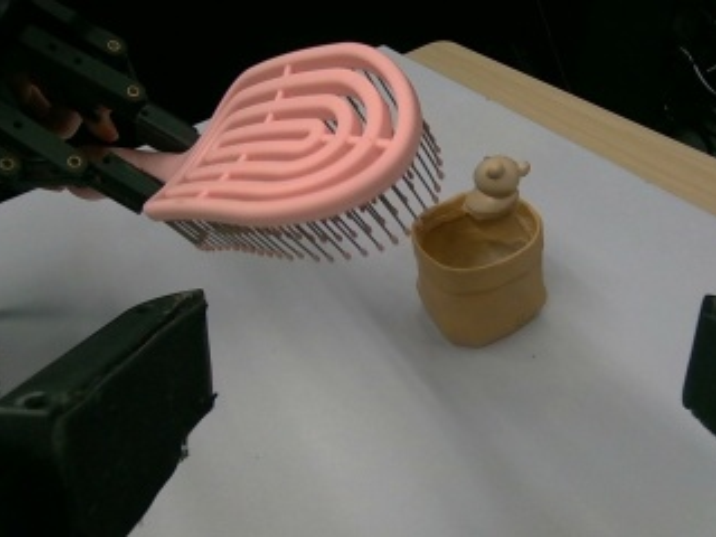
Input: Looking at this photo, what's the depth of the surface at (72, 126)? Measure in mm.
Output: 265 millimetres
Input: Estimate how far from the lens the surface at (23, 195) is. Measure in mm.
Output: 540 millimetres
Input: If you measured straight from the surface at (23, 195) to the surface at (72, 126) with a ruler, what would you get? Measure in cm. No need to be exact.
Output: 34 centimetres
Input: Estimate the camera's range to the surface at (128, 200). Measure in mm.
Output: 217 millimetres
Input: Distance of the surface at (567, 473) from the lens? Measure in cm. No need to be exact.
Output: 25 centimetres
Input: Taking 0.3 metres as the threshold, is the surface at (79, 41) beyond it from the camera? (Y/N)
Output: N
